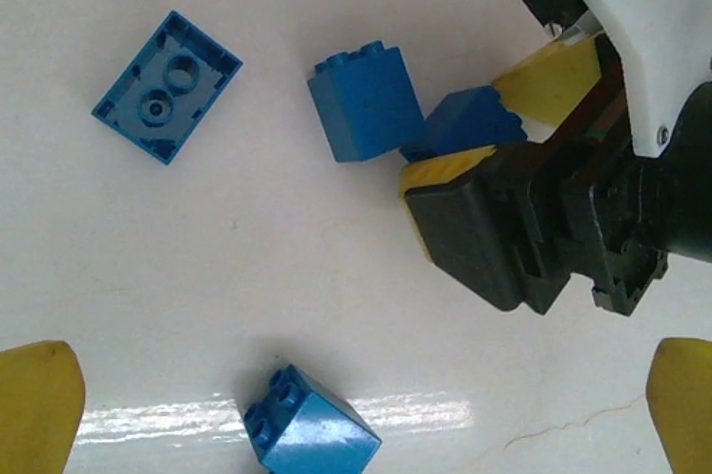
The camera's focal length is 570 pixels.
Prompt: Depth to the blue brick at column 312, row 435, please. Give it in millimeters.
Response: 211 millimeters

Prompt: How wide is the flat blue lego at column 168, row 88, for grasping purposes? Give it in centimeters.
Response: 3.1 centimeters

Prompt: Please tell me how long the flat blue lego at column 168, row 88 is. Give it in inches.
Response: 1.8 inches

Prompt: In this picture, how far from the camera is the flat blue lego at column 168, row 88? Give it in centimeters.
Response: 20.5 centimeters

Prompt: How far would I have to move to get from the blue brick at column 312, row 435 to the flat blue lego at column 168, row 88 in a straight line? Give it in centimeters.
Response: 13.9 centimeters

